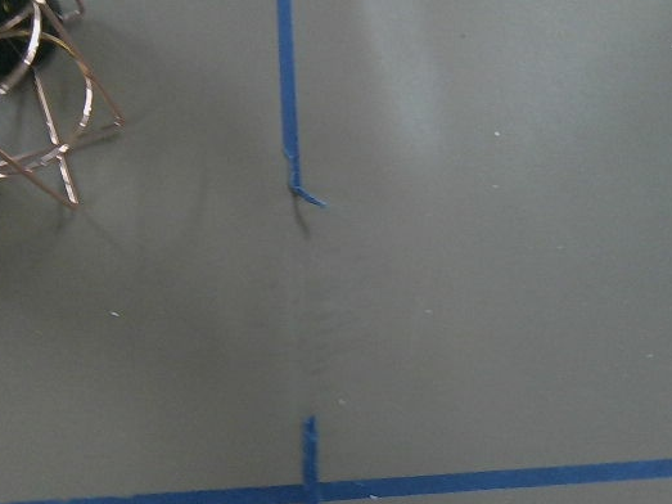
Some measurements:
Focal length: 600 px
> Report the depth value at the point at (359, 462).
12.7 inches
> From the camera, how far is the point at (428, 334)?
13.6 inches
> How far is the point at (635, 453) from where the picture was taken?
12.9 inches
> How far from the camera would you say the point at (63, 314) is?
13.4 inches
